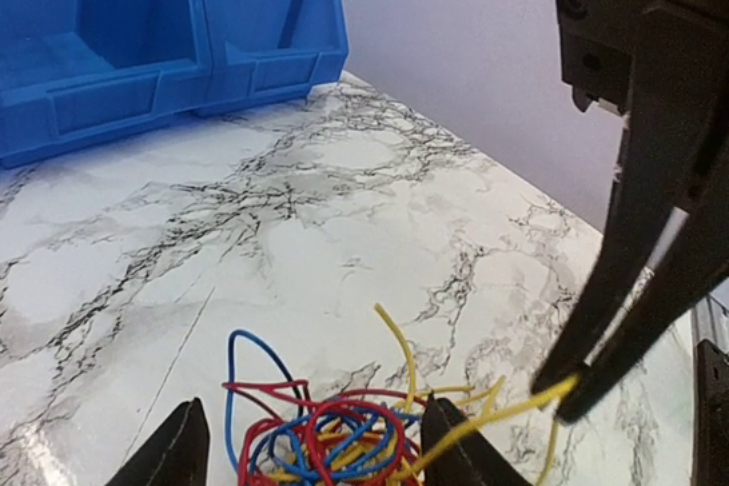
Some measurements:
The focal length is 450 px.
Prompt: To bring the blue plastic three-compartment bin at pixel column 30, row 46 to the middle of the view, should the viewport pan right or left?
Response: left

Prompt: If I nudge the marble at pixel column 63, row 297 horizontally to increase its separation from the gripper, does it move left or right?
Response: left

